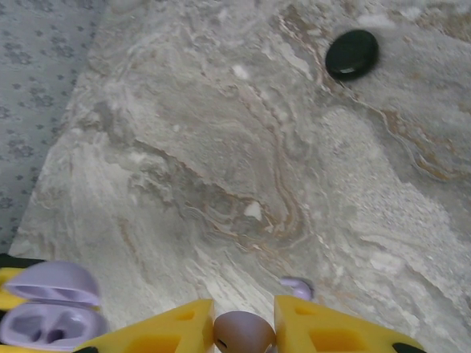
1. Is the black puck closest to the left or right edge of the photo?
right
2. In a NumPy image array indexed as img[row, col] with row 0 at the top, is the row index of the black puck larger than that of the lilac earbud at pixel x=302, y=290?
no
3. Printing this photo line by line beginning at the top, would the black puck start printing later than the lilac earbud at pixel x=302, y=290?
no
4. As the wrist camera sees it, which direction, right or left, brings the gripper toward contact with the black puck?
right
